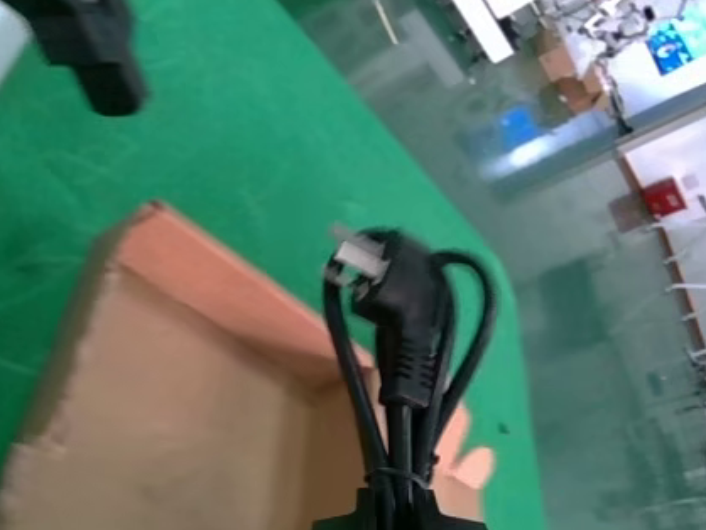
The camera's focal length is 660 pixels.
<question>How far from the box floor @ column 174, row 444 is the spot at column 206, row 279 (feet)? Tell me briefly.</question>
<answer>Estimated: 0.3ft.</answer>
<question>From the spot at column 678, row 377, how far is the spot at column 588, row 481 (feet)? Tell me briefly.</question>
<answer>Close to 8.2ft.</answer>
<question>What is the depth value of the box floor @ column 174, row 444 (feet)? Tell me briefly.</question>
<answer>I'd estimate 1.1ft.</answer>
<question>Need to know if the spot at column 407, row 124 is further from the camera than the spot at column 678, row 377.</question>
<answer>No.</answer>
